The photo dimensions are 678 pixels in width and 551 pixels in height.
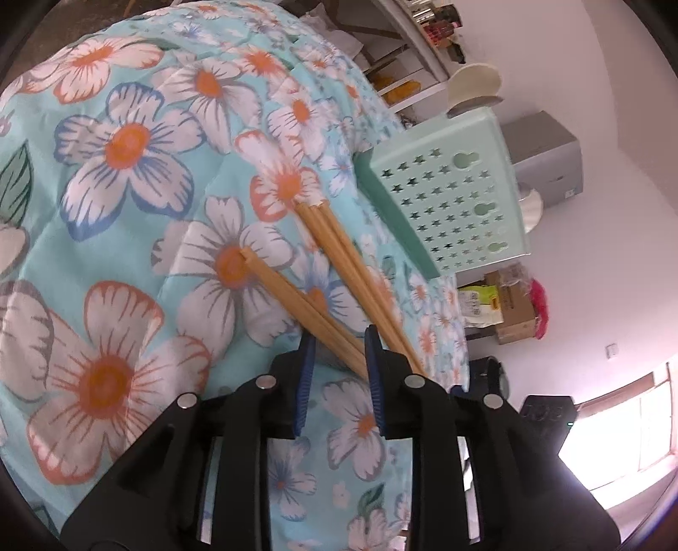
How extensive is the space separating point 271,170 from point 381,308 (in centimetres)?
11.7

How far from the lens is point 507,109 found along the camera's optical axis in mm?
1685

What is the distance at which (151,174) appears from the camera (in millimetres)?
73

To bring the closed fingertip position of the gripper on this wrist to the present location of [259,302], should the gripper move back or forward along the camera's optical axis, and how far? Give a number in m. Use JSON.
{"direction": "back", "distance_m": 0.026}

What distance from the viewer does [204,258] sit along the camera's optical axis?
8.8 cm

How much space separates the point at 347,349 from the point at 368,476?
8.7cm

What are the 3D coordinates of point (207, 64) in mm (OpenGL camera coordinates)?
(-71, 109, -92)

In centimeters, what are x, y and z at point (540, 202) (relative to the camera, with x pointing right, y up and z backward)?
(24.5, 8.2, -24.1)

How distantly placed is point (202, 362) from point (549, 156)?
2.304 m

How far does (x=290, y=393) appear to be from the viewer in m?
0.075

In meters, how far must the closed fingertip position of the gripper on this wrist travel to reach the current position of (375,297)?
0.056

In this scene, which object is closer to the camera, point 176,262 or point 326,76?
point 176,262

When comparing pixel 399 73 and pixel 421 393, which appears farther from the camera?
pixel 399 73

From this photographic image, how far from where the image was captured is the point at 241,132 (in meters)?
0.113

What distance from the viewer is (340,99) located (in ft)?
0.736

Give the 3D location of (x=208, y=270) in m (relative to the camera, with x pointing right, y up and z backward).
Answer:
(-0.049, 0.000, -0.088)

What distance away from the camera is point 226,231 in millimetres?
98

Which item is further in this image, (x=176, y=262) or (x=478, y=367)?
(x=478, y=367)

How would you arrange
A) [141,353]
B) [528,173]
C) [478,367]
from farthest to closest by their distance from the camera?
[528,173] → [478,367] → [141,353]

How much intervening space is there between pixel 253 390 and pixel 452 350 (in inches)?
12.71

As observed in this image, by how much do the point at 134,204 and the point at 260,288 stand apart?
0.062 meters

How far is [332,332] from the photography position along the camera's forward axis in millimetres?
127

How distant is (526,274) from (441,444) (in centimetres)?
189.4

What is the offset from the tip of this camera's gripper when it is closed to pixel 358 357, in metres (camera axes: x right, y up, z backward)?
(0.010, -0.013, -0.008)

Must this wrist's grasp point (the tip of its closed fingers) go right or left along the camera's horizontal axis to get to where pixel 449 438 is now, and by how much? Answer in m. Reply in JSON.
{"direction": "right", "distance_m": 0.029}

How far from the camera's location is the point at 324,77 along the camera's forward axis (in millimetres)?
211

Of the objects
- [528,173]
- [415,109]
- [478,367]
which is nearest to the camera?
[478,367]
